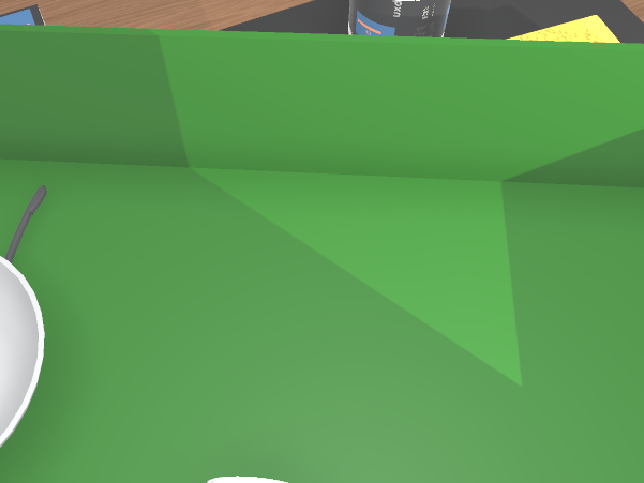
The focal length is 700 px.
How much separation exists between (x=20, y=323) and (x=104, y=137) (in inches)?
5.18

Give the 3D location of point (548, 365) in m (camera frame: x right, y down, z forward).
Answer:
(0.126, 0.069, 0.404)

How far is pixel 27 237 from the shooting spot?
439mm

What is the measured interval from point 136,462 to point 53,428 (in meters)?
0.051

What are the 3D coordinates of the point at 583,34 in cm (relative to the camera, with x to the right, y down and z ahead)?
(17.6, -13.9, 48.6)

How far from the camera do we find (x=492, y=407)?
15.37 inches

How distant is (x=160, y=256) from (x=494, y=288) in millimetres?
204

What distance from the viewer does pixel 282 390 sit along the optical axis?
0.392 metres

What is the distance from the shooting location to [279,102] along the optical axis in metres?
0.410

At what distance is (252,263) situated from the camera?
0.433 m

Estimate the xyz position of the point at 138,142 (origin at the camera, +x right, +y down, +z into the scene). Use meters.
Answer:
(-0.119, -0.064, 0.449)

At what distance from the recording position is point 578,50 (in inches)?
14.52

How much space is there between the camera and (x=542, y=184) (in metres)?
0.467

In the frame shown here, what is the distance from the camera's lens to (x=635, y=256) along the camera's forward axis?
0.441 metres

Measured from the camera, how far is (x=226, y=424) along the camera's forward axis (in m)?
0.381
